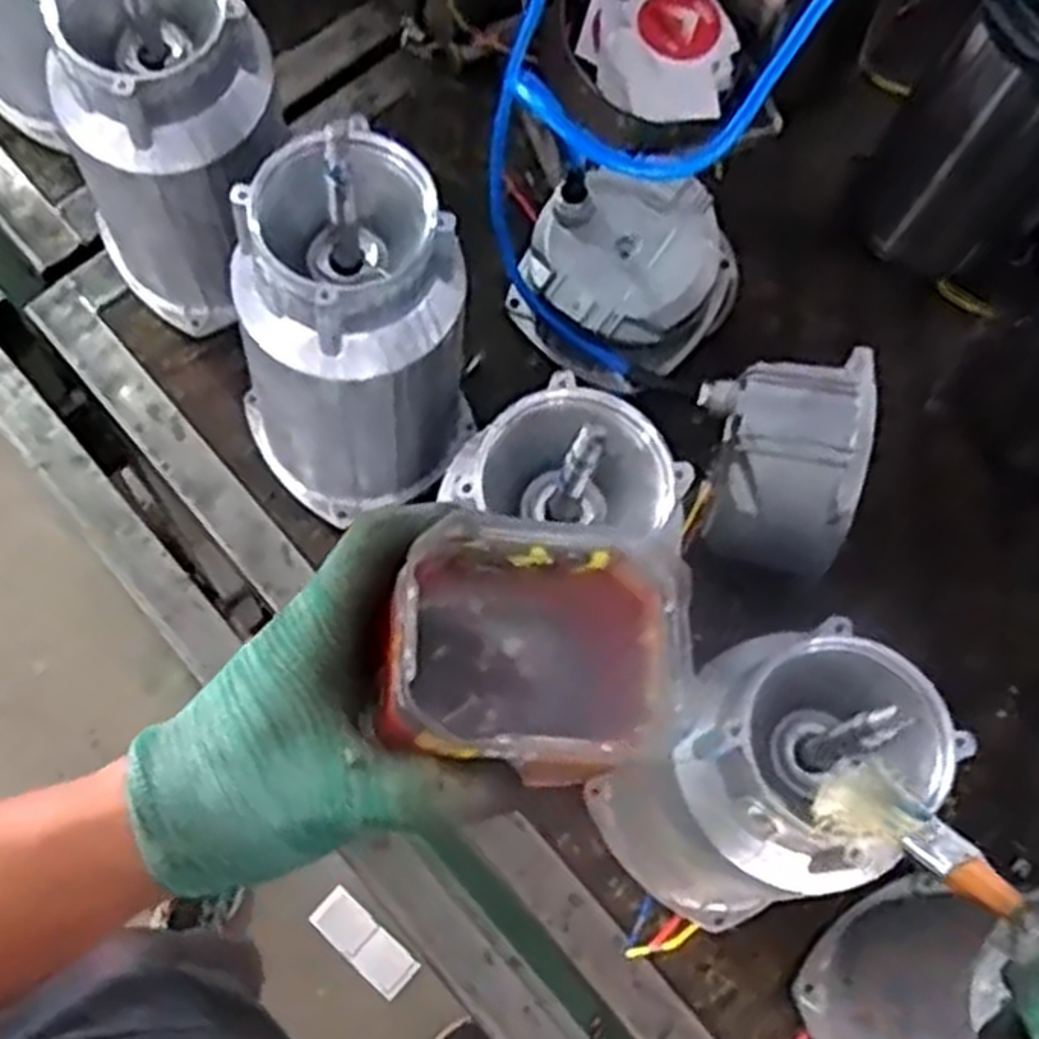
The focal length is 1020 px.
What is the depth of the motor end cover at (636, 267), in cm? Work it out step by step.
Edges: (506, 292), (737, 292)
True span ≈ 15.1 cm
Span in the image = 737 − 506 = 231 px
Depth = focal length × true span / span in the image = 1020 × 15.1 / 231 = 66.7 cm
